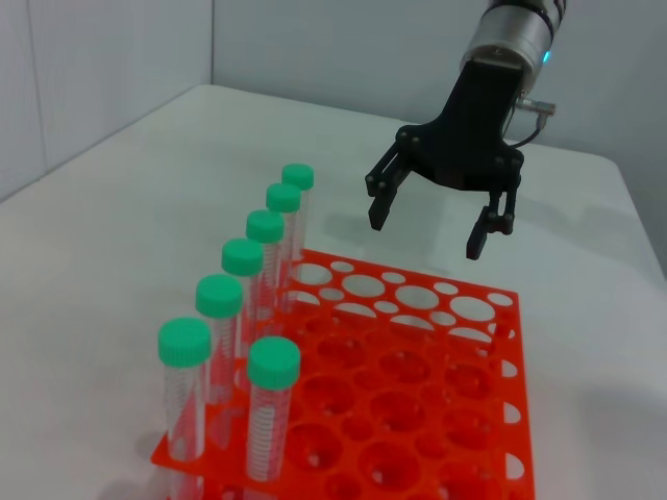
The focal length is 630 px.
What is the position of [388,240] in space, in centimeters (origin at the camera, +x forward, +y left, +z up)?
(59.8, -5.8, 1.2)

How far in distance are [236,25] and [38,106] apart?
1.287ft

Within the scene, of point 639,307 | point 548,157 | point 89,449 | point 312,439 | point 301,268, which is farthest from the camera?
point 548,157

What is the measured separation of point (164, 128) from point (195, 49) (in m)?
0.172

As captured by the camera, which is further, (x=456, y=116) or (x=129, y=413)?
(x=456, y=116)

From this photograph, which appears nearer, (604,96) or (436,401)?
(436,401)

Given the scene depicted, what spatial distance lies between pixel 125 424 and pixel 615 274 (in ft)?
1.485

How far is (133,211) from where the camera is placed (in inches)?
22.85

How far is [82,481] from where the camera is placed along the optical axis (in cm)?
33.4

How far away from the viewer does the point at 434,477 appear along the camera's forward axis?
0.965ft

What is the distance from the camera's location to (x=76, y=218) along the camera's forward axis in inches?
21.98

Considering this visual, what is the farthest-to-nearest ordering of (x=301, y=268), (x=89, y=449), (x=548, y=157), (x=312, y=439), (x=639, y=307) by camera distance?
1. (x=548, y=157)
2. (x=639, y=307)
3. (x=301, y=268)
4. (x=89, y=449)
5. (x=312, y=439)

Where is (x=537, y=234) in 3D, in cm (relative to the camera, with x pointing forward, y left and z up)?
(64.5, -21.3, 1.8)

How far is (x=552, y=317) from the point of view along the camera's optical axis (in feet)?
1.712

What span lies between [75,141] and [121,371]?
13.10 inches

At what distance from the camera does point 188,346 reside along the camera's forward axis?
252mm

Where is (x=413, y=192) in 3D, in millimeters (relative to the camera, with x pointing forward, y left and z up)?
(696, -95, 66)

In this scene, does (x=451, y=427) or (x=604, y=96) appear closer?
(x=451, y=427)

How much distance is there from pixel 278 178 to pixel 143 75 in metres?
0.219

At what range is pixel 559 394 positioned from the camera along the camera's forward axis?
1.447ft

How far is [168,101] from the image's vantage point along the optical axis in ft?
2.736

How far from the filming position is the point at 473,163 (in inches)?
18.43

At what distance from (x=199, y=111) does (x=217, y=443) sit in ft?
1.963
